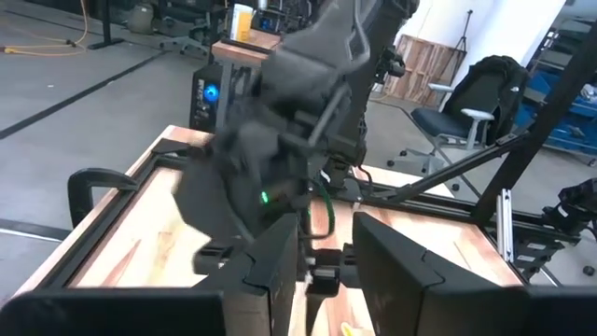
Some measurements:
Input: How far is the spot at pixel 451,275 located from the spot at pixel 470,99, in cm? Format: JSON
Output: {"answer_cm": 294.6}
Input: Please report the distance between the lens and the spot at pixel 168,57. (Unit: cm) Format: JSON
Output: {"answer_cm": 398.9}
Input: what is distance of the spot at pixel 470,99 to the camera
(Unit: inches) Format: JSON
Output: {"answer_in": 100.9}
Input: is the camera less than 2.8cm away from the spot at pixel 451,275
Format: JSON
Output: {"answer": false}
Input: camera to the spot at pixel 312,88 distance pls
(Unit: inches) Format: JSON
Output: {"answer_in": 9.6}
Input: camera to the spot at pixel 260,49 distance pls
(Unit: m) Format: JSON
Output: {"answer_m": 1.758}
